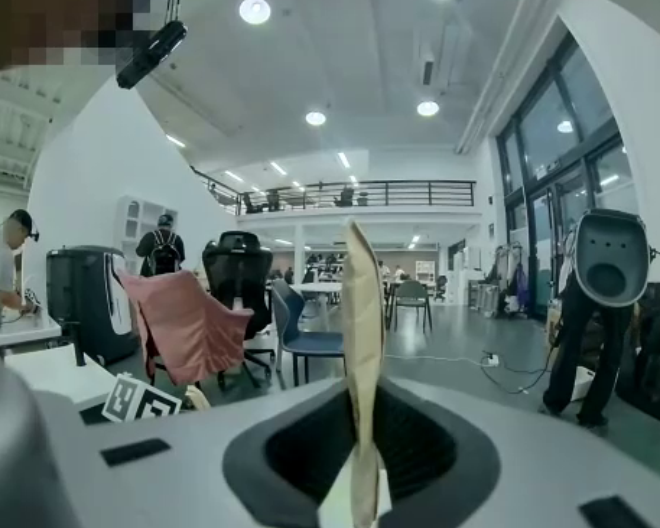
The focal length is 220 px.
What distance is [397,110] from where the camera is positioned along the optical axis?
5020 millimetres

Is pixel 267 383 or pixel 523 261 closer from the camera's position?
pixel 267 383

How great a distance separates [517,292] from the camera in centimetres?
298.7

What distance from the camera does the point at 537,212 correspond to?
2.822 meters

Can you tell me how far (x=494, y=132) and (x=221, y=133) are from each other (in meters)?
7.749

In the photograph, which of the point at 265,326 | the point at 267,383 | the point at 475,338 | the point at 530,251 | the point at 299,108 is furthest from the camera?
the point at 299,108

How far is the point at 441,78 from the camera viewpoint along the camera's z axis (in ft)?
11.195

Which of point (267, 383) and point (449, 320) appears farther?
point (449, 320)

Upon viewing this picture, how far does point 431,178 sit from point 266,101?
499.7cm

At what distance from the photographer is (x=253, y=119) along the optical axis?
18.932ft

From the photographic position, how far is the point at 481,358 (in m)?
1.708

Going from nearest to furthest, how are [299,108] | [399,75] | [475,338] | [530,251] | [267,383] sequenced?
1. [267,383]
2. [475,338]
3. [530,251]
4. [399,75]
5. [299,108]

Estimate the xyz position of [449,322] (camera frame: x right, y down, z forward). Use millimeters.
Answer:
(2032, 1009, 3283)

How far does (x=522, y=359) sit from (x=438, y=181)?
521.1cm

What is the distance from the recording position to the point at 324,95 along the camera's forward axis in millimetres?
4921

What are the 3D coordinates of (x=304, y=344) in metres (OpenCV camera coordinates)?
(-0.169, 0.494, 1.310)

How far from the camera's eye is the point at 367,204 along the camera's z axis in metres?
6.103

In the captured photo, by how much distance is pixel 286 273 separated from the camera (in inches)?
262.58

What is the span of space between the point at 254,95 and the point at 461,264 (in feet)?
23.652

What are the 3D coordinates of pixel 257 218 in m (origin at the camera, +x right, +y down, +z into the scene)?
(-2.207, -1.376, 6.567)

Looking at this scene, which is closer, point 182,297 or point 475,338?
point 182,297

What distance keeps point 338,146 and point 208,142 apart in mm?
4435

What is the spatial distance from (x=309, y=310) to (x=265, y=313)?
8.377 ft
